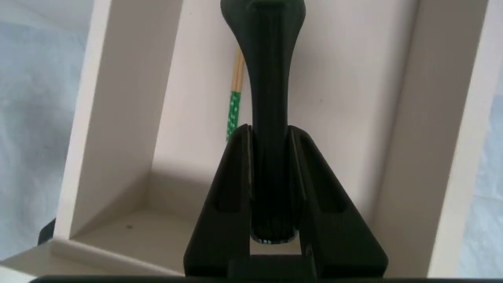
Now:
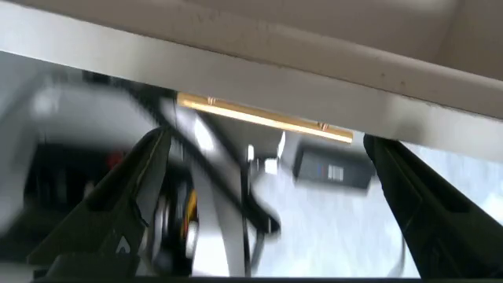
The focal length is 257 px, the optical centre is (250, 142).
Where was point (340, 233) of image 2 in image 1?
out of view
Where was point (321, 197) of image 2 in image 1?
out of view
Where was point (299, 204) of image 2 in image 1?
out of view
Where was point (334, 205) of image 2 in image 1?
out of view
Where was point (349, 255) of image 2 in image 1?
out of view
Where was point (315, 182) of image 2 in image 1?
out of view
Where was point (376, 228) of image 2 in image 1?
out of view
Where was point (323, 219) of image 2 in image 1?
out of view
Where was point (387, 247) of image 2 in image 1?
out of view
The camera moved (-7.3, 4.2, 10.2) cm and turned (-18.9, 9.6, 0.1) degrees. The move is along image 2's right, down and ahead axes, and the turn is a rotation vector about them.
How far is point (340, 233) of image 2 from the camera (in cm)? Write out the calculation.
Match in image 1: out of view, so can't triangulate
Depth by eye ≈ 87.1 cm
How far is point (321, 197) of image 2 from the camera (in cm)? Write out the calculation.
Match in image 1: out of view, so can't triangulate
Depth by eye ≈ 81.6 cm
